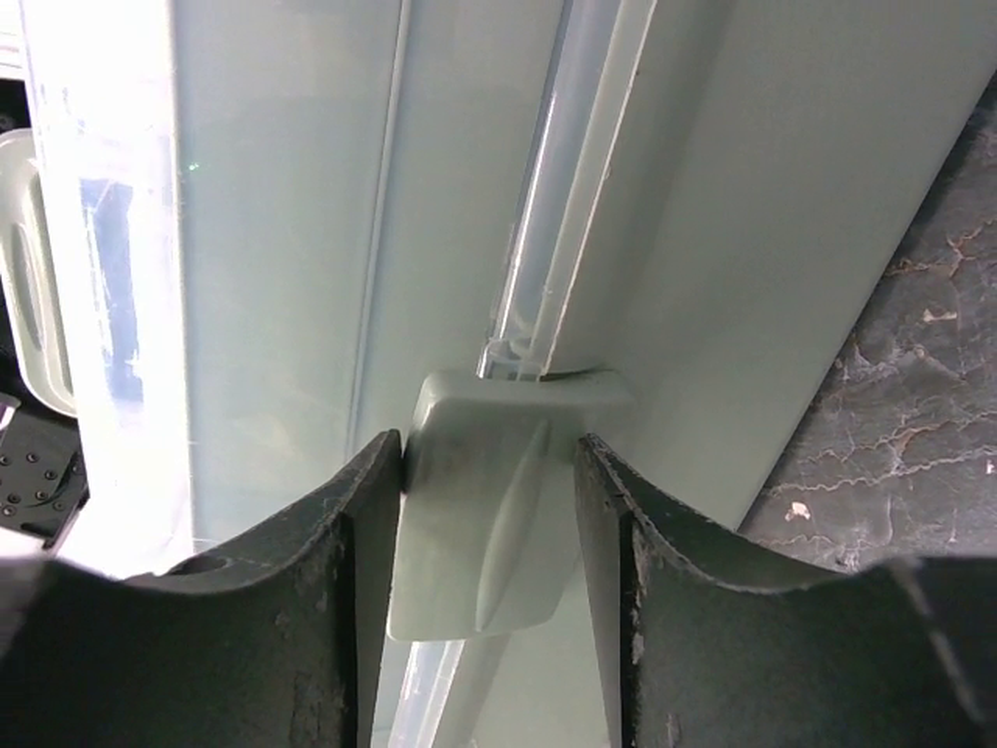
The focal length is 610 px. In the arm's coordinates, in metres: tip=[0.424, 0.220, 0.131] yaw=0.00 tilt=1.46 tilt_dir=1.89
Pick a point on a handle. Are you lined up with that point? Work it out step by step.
Handle: pixel (39, 318)
Going straight down, the gripper lands at: (856, 473)
Gap right in the image: about -0.237 m
Gap up in the image: about 0.115 m
Image right, in the arm's axes = (cos(yaw), sin(yaw)) = (cos(0.00), sin(0.00)) = (1.000, 0.000)
Image up, in the arm's axes = (-sin(yaw), cos(yaw)) = (0.000, 1.000)
Move = gap right * image right + gap up * image up = -0.237 * (1.000, 0.000) + 0.115 * (0.000, 1.000) = (-0.237, 0.115) m
Goal = tip + move = (0.424, 0.220) + (-0.237, 0.115) = (0.187, 0.335) m
Length of the move = sqrt((-0.237)^2 + 0.115^2) = 0.263 m
Lined up (within 0.02 m)? 0.263 >= 0.02, so no
